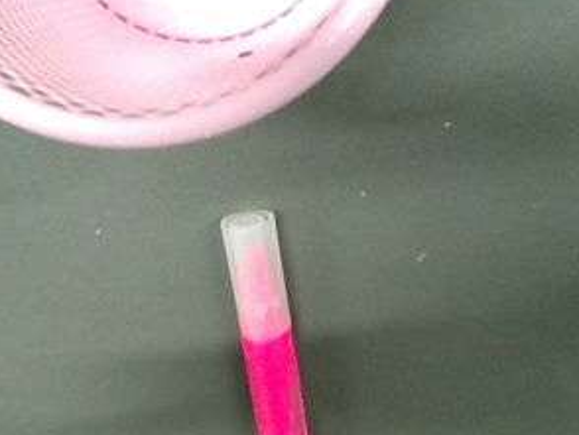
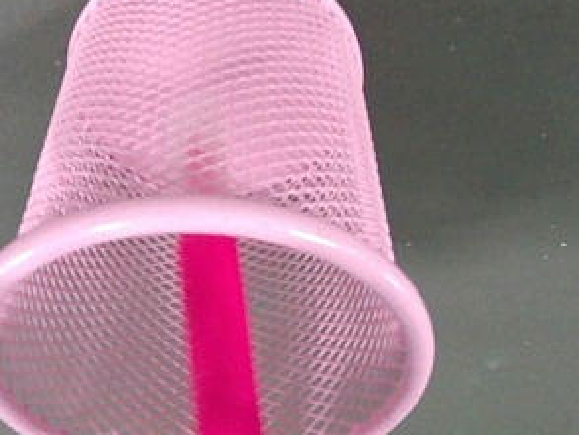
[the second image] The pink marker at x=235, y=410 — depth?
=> 14.2 cm
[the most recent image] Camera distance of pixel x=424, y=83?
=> 21.7 cm
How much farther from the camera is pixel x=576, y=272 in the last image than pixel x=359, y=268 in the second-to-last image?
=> 4.8 cm
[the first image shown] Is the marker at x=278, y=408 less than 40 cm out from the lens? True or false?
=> True
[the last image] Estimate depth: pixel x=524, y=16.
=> 20.4 cm
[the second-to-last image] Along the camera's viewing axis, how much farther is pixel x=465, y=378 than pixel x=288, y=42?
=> 10.6 cm
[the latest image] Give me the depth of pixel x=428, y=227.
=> 25.7 cm
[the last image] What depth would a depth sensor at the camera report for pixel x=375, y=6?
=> 20.0 cm
